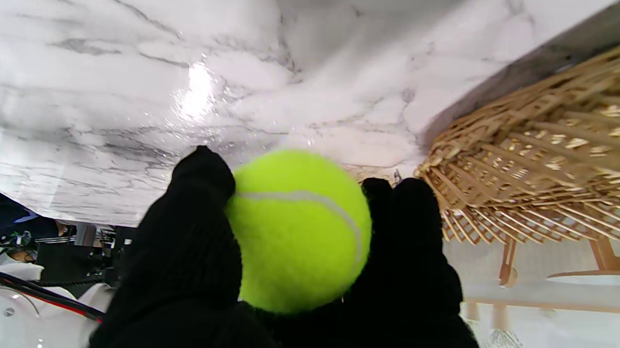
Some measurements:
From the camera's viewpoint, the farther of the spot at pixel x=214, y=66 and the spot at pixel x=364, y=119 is the spot at pixel x=364, y=119.
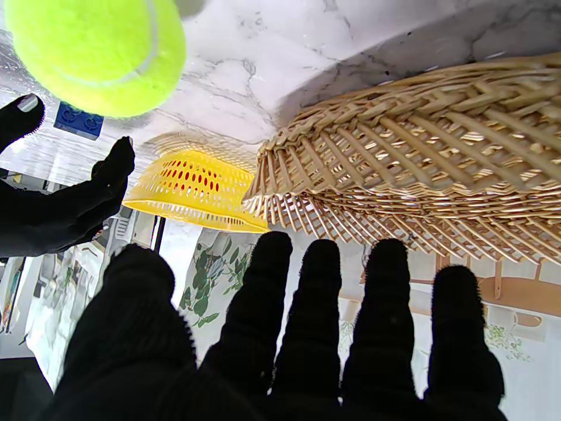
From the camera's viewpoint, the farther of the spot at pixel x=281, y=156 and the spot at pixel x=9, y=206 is the spot at pixel x=9, y=206.
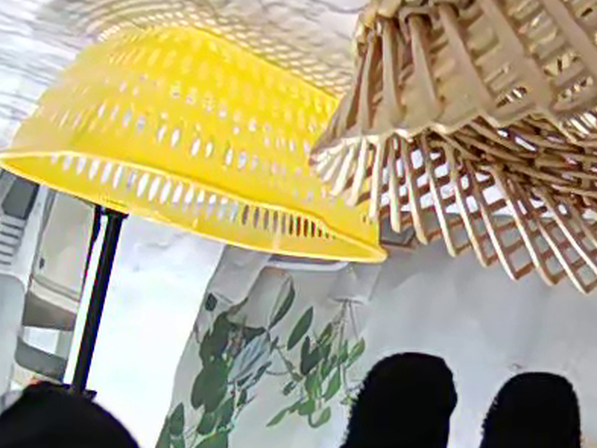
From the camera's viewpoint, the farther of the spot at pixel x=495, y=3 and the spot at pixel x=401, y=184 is the spot at pixel x=401, y=184.
